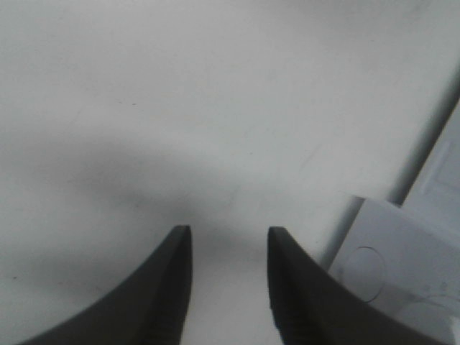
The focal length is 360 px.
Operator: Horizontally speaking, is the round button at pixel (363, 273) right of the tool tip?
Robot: yep
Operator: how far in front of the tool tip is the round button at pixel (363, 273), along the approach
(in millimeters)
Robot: 103 millimeters
